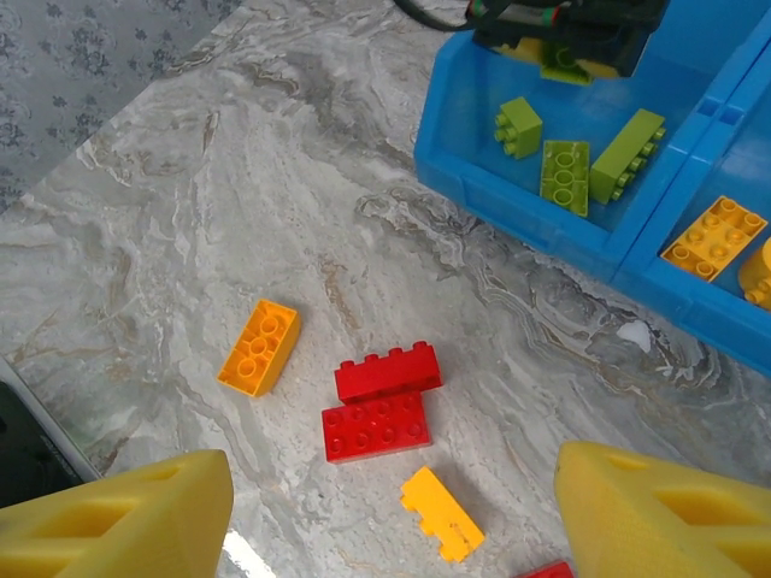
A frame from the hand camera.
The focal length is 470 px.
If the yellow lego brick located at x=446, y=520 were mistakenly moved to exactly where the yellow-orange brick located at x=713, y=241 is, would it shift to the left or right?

right

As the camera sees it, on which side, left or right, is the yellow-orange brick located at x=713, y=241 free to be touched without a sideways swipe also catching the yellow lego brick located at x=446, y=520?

right

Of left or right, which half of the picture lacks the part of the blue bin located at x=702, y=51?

left

